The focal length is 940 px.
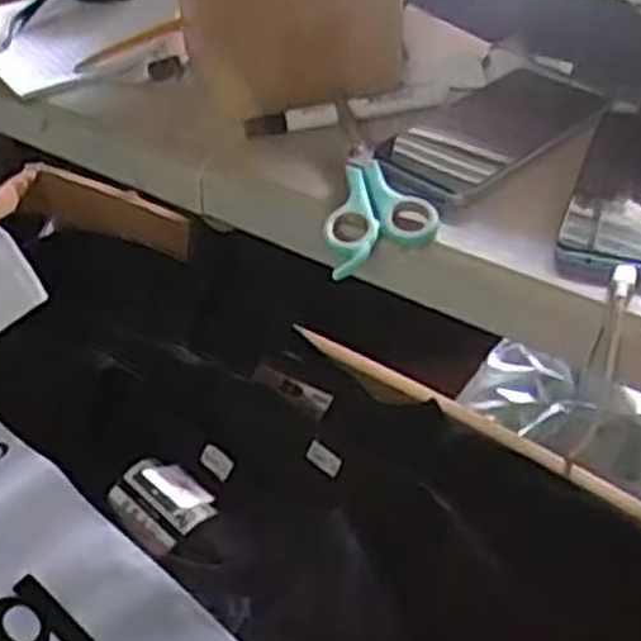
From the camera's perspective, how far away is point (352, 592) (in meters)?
0.438

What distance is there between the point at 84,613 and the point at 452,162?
399 mm

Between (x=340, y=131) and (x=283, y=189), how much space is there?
7.2 centimetres

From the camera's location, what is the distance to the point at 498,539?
443mm

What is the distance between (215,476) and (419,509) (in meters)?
0.108

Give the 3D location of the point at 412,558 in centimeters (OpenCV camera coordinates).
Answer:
(4.2, 11.0, 44.1)

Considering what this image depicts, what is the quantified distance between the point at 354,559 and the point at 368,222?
19.1 centimetres

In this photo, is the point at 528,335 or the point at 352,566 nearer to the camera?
the point at 352,566

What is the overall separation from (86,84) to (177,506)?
1.257ft

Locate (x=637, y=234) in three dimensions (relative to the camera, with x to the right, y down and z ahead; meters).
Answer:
(0.168, -0.045, 0.509)

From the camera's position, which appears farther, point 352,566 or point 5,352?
point 5,352

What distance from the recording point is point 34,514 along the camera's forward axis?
46.2cm

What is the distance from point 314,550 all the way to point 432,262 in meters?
0.172

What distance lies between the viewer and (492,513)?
1.475ft

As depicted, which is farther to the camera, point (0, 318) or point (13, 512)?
point (0, 318)

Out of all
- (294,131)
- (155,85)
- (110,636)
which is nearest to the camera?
(110,636)

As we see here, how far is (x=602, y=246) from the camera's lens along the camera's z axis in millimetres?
504

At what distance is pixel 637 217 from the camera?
0.522 m

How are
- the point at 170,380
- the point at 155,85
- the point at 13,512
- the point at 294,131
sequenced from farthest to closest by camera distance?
the point at 155,85 → the point at 294,131 → the point at 170,380 → the point at 13,512

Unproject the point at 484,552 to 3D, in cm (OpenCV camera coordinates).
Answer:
(7.5, 10.7, 44.0)

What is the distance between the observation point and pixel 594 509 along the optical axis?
472 millimetres

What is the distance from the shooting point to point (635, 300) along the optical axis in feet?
1.584

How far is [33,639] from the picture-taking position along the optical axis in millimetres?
420
